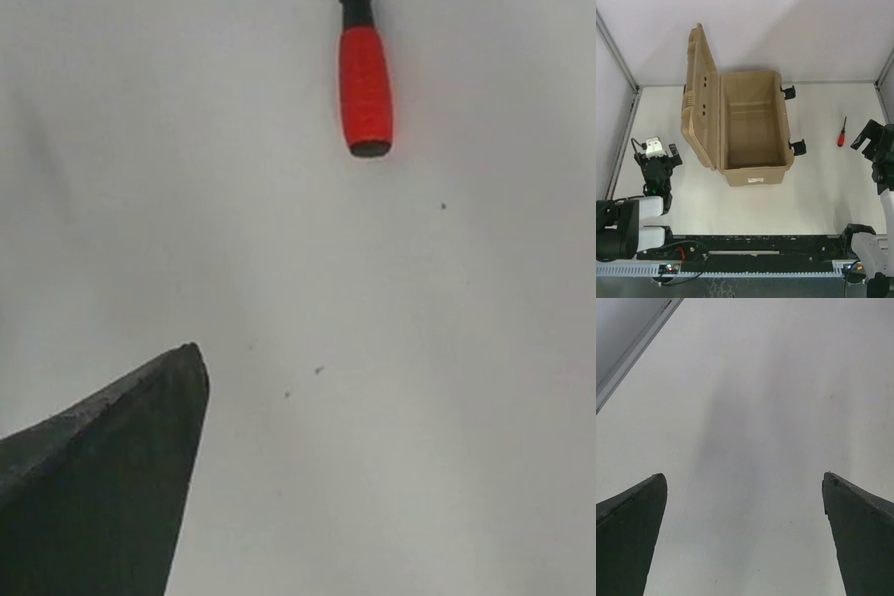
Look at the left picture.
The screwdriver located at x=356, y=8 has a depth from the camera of 37.7 centimetres.
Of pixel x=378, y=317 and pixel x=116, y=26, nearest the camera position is pixel x=378, y=317.
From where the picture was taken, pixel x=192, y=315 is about 40.7 centimetres away.
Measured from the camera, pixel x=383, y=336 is 37.0 centimetres away.
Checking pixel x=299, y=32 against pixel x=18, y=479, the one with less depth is pixel x=18, y=479.
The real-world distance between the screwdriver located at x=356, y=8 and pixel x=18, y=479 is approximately 32.3 centimetres.
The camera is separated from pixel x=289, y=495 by 37.9 centimetres.
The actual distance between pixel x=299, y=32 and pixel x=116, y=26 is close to 10.0 centimetres.
